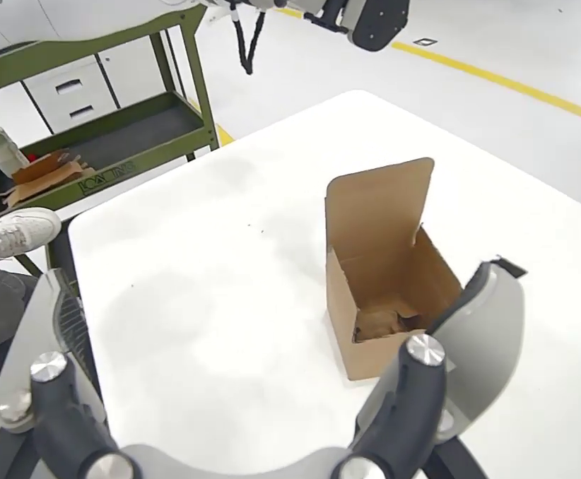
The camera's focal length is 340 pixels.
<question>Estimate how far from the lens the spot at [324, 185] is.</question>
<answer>In camera coordinates, the spot at [324, 185] has a depth of 512 millimeters.</answer>
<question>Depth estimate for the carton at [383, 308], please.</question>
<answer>The camera sees the carton at [383, 308] at a depth of 374 millimeters.</answer>
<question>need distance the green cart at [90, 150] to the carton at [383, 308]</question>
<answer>The vector from the green cart at [90, 150] to the carton at [383, 308] has a length of 959 millimeters.</answer>
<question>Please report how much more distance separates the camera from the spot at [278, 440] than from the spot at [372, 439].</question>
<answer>Along the optical axis, the spot at [278, 440] is offset behind the spot at [372, 439] by 232 millimeters.</answer>
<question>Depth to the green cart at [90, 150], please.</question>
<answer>The estimated depth of the green cart at [90, 150] from the camera is 940 millimeters.</answer>
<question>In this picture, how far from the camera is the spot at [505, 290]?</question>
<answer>In camera coordinates, the spot at [505, 290] has a depth of 88 millimeters.</answer>
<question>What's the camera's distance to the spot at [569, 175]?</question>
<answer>The distance from the camera to the spot at [569, 175] comes out to 1349 millimeters.</answer>
